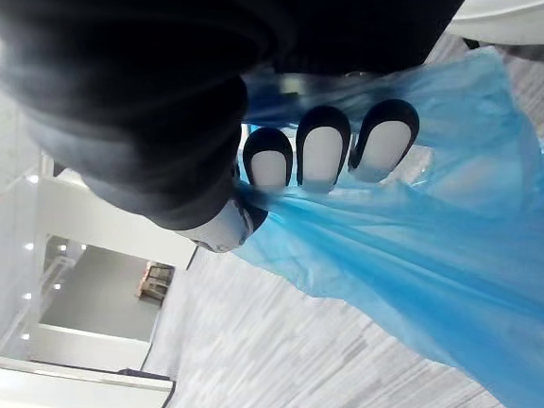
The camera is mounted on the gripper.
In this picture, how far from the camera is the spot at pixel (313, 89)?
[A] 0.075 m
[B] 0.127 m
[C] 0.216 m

[A]

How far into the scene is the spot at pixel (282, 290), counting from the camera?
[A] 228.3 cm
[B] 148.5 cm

[B]

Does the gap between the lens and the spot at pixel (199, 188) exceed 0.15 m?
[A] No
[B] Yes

[A]

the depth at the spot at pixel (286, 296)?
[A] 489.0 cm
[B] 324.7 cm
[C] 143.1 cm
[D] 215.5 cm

[C]

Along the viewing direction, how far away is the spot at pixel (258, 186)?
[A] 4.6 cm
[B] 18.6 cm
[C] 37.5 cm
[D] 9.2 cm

[D]

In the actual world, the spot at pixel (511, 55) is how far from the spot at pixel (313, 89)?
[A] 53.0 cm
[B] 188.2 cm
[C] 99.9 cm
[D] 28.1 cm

[C]

